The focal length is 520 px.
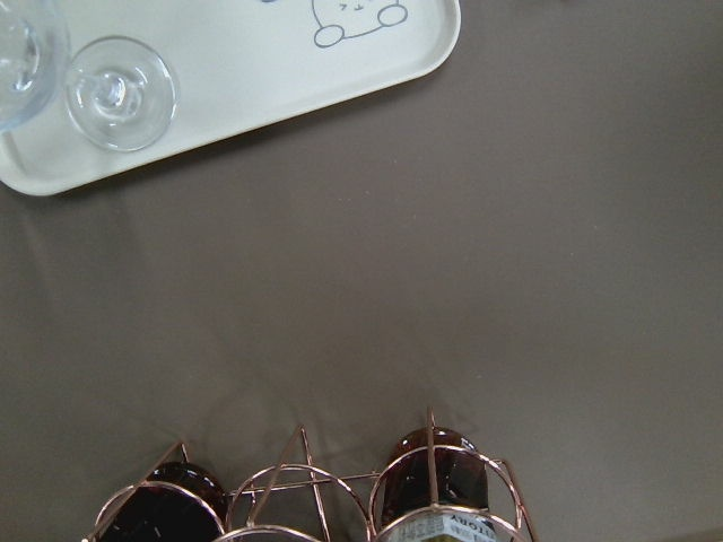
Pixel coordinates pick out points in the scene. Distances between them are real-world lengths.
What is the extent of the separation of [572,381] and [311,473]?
194 mm

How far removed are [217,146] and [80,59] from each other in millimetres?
98

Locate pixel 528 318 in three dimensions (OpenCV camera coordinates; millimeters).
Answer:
(112, 34, 355)

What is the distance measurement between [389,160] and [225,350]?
0.17m

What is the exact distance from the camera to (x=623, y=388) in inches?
14.31

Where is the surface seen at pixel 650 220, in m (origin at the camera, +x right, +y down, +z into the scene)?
(0.190, -0.032, 0.345)

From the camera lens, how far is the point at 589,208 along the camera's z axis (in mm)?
343

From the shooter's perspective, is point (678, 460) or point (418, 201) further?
point (678, 460)

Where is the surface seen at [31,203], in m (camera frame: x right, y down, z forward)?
(-0.217, -0.043, 0.340)

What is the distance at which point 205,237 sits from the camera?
13.55 inches

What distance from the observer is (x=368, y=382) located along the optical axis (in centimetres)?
36.1

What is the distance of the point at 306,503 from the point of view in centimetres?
37.5

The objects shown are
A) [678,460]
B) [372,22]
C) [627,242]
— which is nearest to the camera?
[372,22]

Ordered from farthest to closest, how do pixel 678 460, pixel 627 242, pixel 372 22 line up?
pixel 678 460
pixel 627 242
pixel 372 22

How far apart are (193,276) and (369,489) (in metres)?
0.19

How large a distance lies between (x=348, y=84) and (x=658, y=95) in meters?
0.20

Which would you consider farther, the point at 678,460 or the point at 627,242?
the point at 678,460

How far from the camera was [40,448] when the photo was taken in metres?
0.37

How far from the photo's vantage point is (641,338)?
358 millimetres

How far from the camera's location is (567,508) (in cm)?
37.7

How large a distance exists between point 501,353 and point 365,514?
14.2cm

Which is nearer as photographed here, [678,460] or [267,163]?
[267,163]

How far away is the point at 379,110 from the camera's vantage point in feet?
1.09
